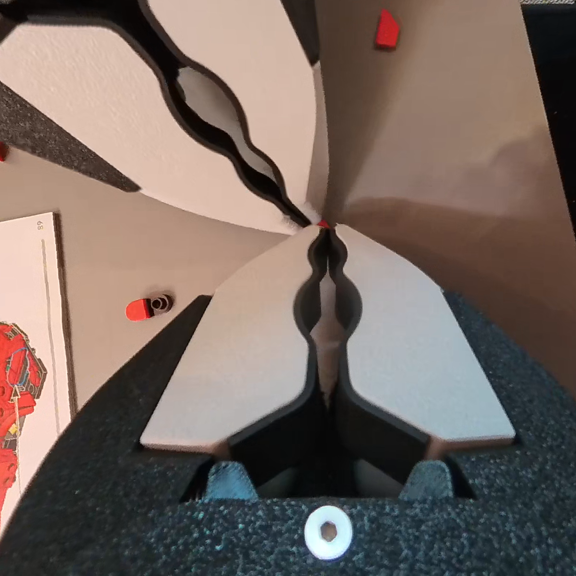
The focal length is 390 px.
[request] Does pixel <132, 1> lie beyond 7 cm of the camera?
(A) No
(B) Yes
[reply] B
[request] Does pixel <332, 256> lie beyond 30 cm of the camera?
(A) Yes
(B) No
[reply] B
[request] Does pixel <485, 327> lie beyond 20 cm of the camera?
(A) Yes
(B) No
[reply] B
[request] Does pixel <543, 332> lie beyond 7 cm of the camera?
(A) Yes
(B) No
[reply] A
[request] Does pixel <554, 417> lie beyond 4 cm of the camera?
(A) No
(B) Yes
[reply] B
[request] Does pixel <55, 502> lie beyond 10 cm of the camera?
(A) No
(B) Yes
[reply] A
